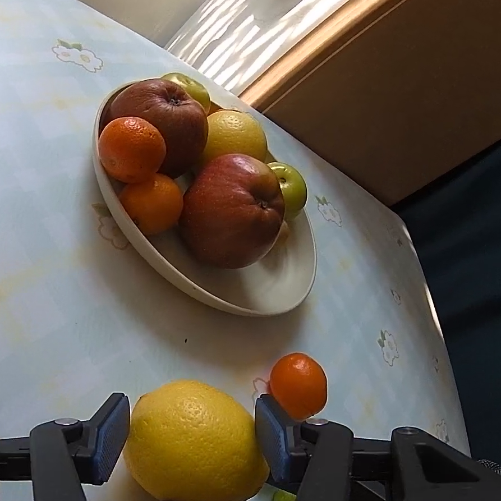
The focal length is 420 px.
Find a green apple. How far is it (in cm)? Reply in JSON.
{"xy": [293, 187], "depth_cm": 31.4}
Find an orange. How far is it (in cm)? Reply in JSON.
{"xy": [131, 143], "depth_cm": 19.6}
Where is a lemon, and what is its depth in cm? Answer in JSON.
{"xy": [193, 453], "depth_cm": 13.8}
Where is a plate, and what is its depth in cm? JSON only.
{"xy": [268, 288], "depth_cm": 30.0}
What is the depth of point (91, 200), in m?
0.238
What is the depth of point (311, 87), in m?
0.467
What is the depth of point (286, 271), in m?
0.319
